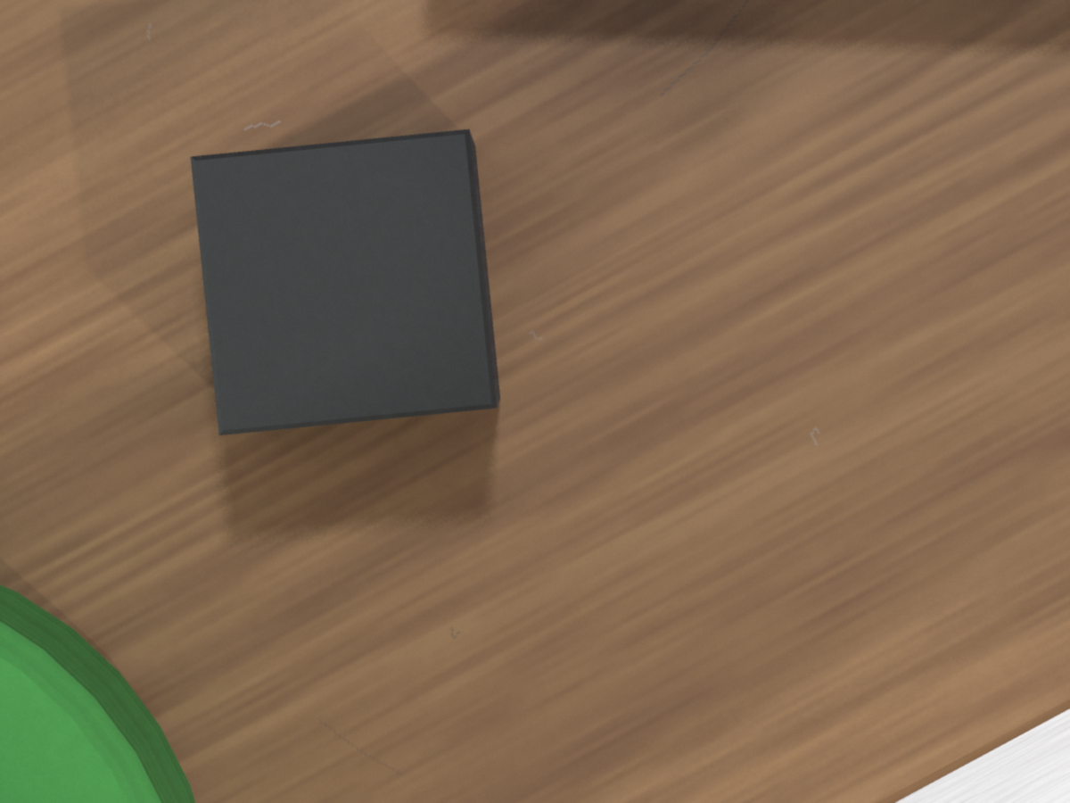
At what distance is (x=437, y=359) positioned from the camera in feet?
1.312

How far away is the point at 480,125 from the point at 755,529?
0.278 feet

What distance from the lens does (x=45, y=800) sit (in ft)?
1.350

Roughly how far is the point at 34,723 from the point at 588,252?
0.403 feet

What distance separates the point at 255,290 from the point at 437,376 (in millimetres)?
31

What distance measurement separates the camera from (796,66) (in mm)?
442

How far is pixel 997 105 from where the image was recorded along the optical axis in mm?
442

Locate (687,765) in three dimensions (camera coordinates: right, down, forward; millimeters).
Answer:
(27, 63, 446)

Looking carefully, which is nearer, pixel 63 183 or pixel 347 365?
pixel 347 365

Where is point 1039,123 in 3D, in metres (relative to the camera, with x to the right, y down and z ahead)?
(0.087, -0.048, 0.442)

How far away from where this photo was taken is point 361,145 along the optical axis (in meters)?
0.399

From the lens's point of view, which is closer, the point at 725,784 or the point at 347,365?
the point at 347,365

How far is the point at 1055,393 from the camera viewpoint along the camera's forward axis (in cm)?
44.4

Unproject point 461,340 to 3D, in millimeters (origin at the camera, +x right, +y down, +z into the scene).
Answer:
(-12, -10, 400)

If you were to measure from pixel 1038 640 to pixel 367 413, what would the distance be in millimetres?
129

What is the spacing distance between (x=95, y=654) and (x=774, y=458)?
122 mm

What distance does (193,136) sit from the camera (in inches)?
17.42

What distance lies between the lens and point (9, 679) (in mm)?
411

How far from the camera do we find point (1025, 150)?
1.452ft

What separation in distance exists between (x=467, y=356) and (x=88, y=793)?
3.69 inches
